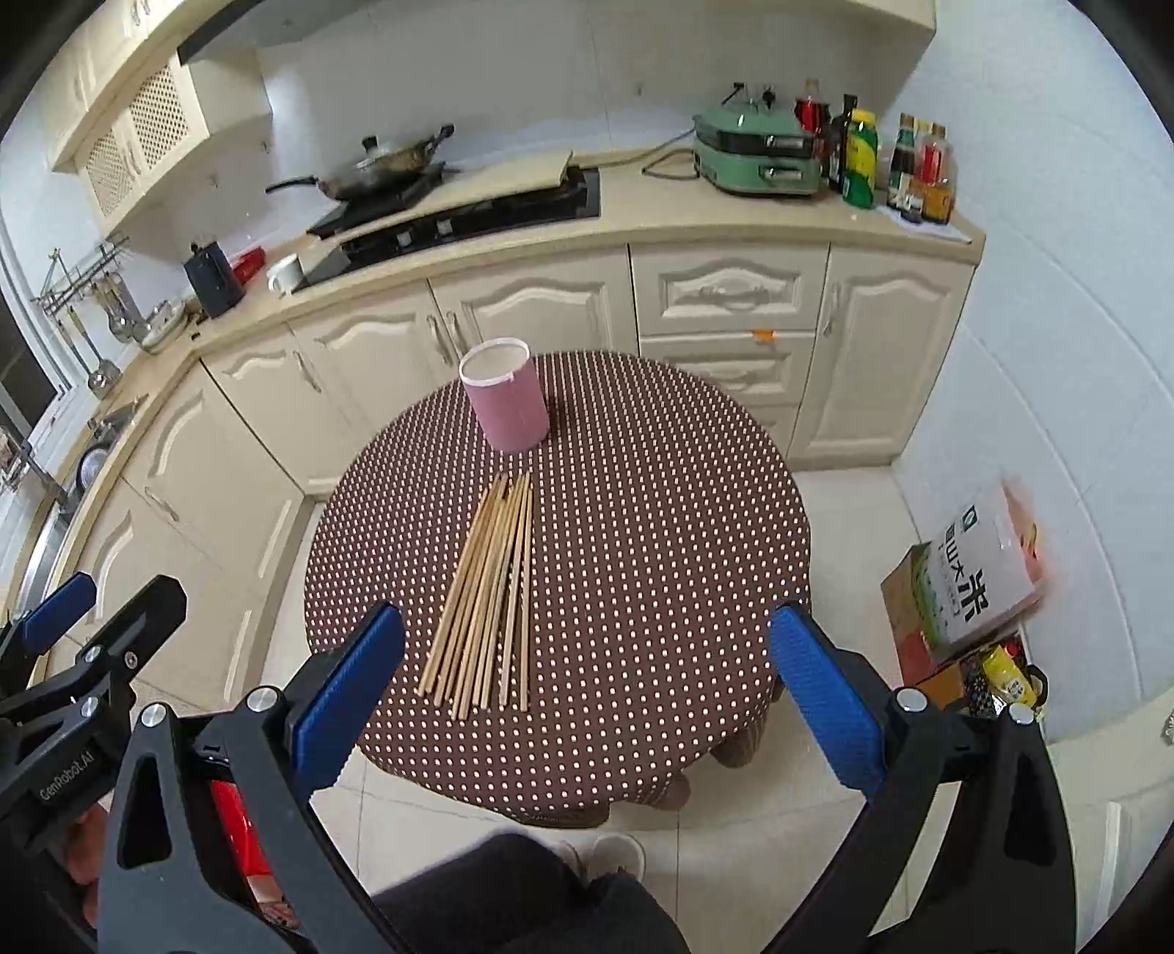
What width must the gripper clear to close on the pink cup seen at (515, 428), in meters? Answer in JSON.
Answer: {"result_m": 0.077}
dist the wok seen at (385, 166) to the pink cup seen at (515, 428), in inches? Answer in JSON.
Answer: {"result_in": 30.9}
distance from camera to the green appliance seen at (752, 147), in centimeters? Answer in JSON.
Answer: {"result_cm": 67.0}
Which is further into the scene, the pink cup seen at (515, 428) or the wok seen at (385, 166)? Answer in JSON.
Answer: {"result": "wok"}
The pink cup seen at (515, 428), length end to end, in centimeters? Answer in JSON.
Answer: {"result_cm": 13.4}
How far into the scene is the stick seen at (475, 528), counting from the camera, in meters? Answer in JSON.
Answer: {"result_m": 0.462}
